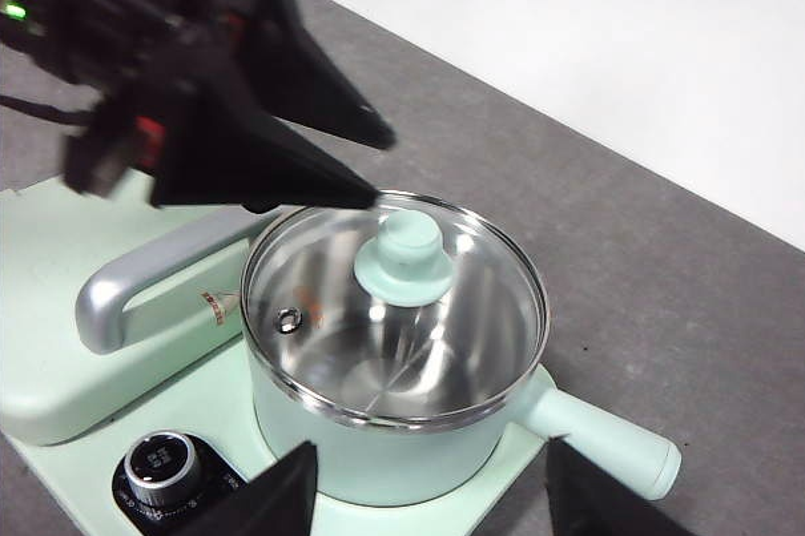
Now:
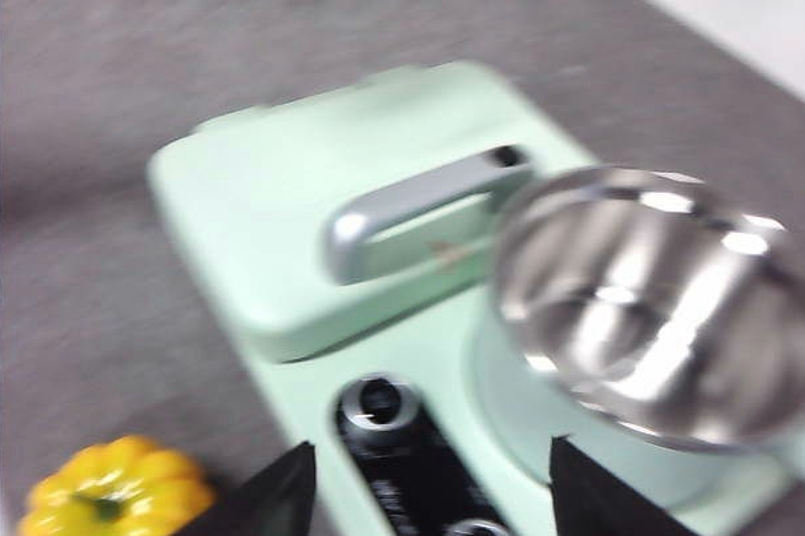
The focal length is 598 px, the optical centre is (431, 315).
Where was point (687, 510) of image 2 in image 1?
[472, 489]
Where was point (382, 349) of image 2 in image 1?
[164, 407]
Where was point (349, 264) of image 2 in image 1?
[109, 329]
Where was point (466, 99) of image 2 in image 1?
hidden
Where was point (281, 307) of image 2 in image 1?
[41, 387]
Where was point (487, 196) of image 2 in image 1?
[248, 243]
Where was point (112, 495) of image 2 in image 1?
out of view
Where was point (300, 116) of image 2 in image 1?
[49, 194]
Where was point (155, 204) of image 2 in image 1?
out of view
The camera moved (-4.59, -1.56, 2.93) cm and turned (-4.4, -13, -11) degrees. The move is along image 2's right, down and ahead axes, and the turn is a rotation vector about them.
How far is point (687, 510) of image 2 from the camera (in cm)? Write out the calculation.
Match in image 1: (472, 489)
Lens distortion: small
Corrected for the turn = (472, 489) rotated by (4.4, 13, 11) degrees = (579, 463)
Parallax in x = 579 - 687 = -108 px
Pixels from centre = 579 - 431 = 148 px
Depth = (focal length * move right - pixels from centre * move ahead) / parallax = (598 * (-4.59) - 148 * 2.93) / (-108) = (-2744.82 - 433.64) / (-108) = -3178.46 / (-108) = 29.4 cm
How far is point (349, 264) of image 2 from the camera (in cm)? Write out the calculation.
Match in image 1: (109, 329)
Lens distortion: small
Corrected for the turn = (109, 329) rotated by (4.4, 13, 11) degrees = (273, 240)
Parallax in x = 273 - 349 = -76 px
Pixels from centre = 273 - 431 = -158 px
Depth = (focal length * move right - pixels from centre * move ahead) / parallax = (598 * (-4.59) - (-158) * 2.93) / (-76) = (-2744.82 - (-462.94)) / (-76) = -2281.88 / (-76) = 30.0 cm
